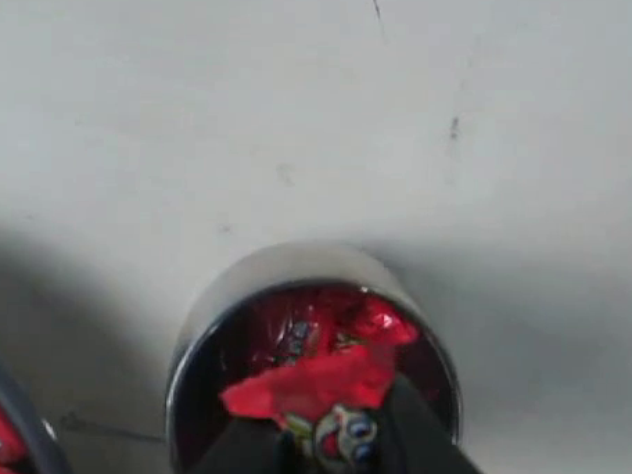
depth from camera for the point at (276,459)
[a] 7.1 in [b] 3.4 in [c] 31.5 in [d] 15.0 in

[b] 3.4 in

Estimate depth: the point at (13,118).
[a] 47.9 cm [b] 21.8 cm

[b] 21.8 cm

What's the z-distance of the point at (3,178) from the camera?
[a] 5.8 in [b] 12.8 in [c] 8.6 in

[c] 8.6 in

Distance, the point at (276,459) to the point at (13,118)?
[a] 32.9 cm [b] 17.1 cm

[b] 17.1 cm

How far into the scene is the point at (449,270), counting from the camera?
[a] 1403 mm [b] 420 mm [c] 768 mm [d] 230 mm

[d] 230 mm

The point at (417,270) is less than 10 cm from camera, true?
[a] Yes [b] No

[b] No

